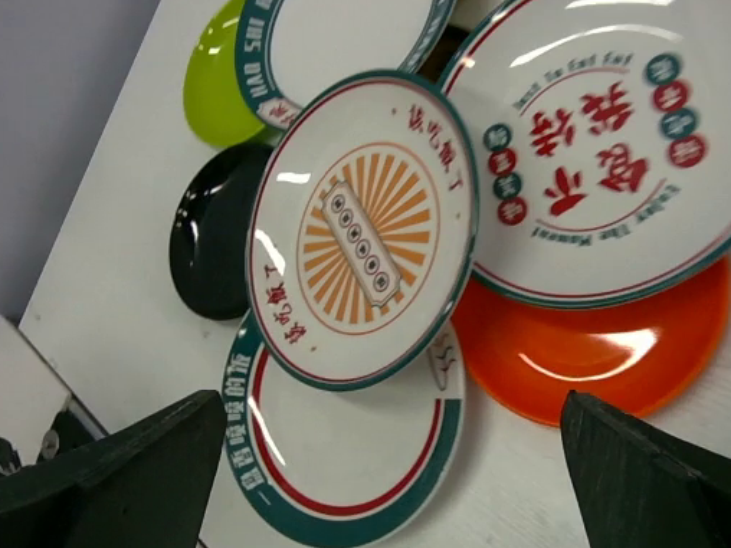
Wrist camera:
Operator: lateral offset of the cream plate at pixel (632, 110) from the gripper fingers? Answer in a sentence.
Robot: The horizontal offset in the image from the tool tip to the cream plate at pixel (632, 110) is 13.1 centimetres right.
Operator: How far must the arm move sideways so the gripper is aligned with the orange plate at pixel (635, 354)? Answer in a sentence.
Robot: Measured left/right from the fingertips, the orange plate at pixel (635, 354) sits 13.0 centimetres right.
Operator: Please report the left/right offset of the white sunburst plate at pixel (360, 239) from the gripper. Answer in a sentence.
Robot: The side offset from the fingertips to the white sunburst plate at pixel (360, 239) works out to 2.0 centimetres left.
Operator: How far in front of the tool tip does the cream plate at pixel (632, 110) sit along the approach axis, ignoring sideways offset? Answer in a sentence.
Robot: Projected onto the approach axis, the distance from the fingertips to the cream plate at pixel (632, 110) comes to 20.8 centimetres.
